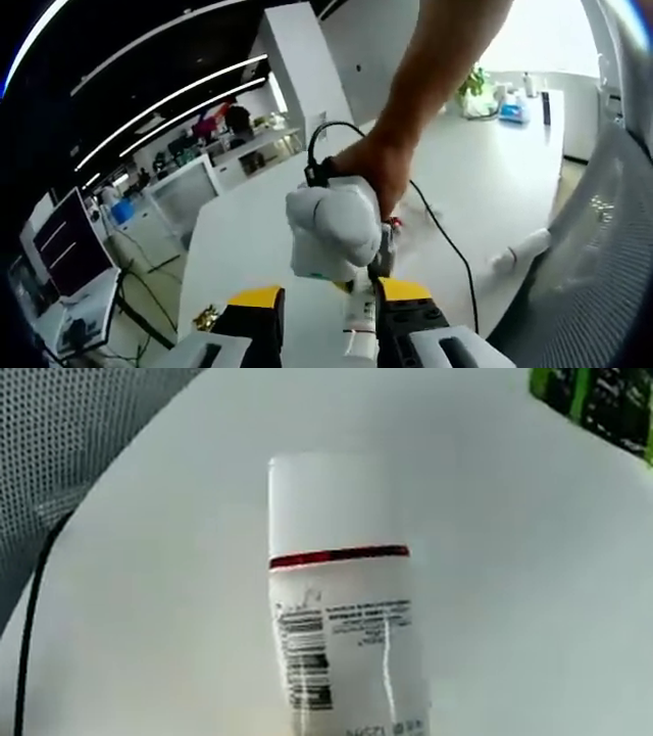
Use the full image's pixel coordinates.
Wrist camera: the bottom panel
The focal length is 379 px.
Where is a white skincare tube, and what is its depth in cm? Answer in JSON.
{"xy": [345, 672], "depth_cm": 10.3}
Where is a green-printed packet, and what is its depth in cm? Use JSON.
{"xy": [623, 400], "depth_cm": 15.5}
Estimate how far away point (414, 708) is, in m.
0.10
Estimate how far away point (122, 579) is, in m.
0.14
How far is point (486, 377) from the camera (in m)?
0.15
